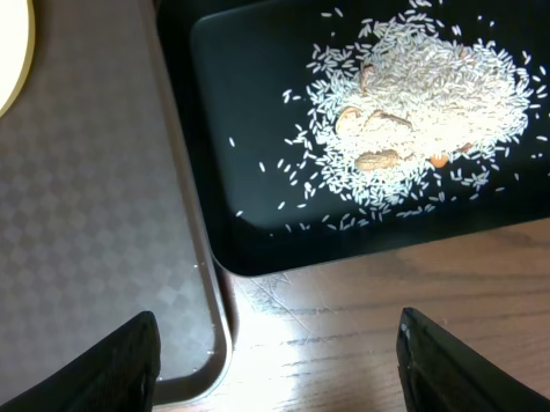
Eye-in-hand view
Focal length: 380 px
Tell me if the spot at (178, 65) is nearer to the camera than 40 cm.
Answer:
Yes.
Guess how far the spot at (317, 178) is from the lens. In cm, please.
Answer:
The depth is 26.8 cm.
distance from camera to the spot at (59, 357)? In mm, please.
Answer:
294 mm, roughly.
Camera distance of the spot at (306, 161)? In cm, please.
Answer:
It's about 26.6 cm away.
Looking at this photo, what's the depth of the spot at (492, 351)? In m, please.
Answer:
0.283 m.
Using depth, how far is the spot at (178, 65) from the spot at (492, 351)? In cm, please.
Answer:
~30.9 cm
